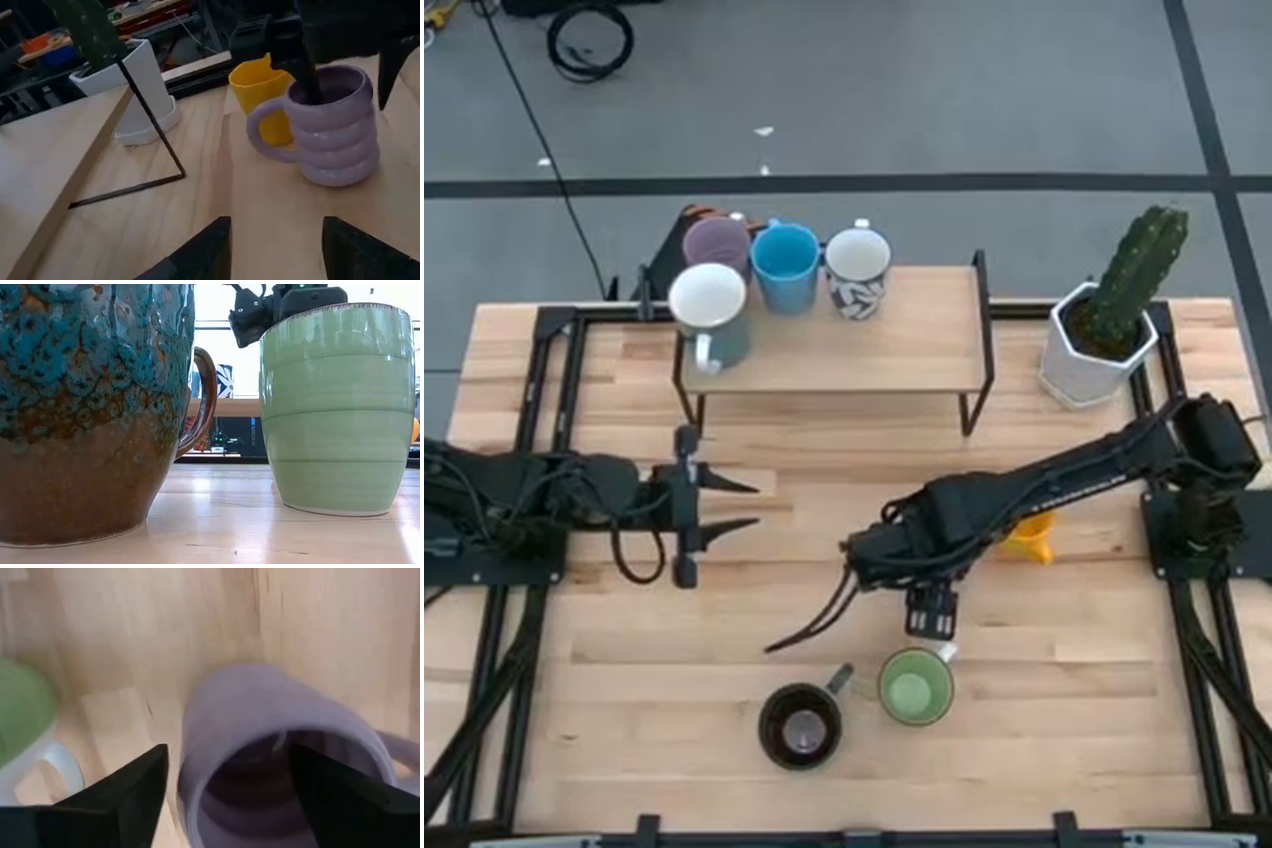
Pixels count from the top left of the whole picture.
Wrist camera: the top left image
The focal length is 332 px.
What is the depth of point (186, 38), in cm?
339.8
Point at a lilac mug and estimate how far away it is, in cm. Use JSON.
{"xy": [329, 128], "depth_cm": 30.3}
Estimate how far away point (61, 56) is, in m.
2.728
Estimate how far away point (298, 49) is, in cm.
26.9
